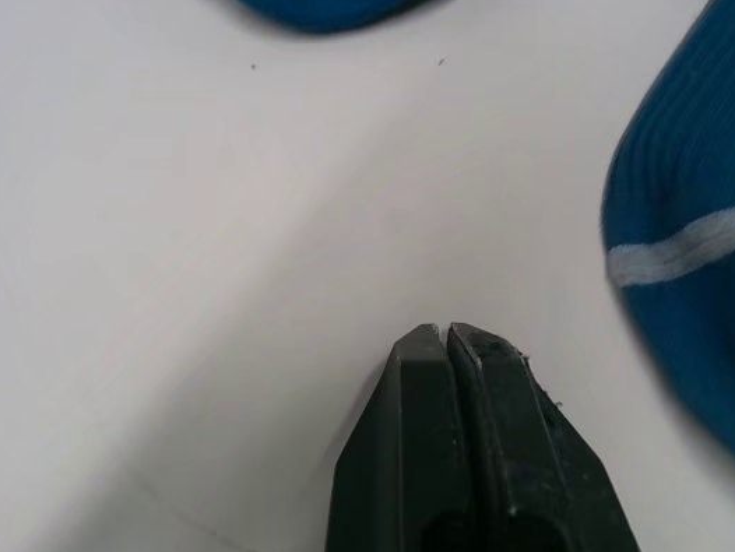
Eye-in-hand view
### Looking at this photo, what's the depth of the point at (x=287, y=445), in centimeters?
9.7 centimeters.

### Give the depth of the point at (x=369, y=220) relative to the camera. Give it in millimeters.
117 millimeters.

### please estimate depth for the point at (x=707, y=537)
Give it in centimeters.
8.9 centimeters.

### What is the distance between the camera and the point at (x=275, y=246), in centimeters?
11.5 centimeters.

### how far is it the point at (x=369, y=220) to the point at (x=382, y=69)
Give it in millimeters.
43 millimeters.

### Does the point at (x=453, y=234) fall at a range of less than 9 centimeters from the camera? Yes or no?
No.

